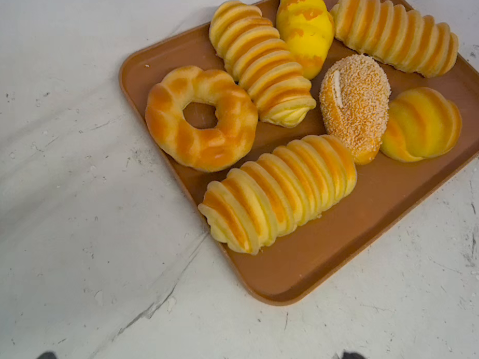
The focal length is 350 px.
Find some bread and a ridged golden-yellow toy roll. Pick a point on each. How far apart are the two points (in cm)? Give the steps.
Bread: pixel (354, 96), depth ≈ 32.2 cm
Ridged golden-yellow toy roll: pixel (385, 31), depth ≈ 38.6 cm
Gap in the image plane ≈ 10.2 cm
Depth gap = 38.6 - 32.2 = 6.4 cm
Straight-line distance = √(gap in the image plane² + depth gap²) = √(10.2² + 6.4²) = 12.0 cm
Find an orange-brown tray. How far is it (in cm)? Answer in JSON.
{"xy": [292, 266], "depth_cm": 30.2}
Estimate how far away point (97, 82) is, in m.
0.353
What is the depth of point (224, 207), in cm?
27.5
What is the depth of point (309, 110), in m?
0.344
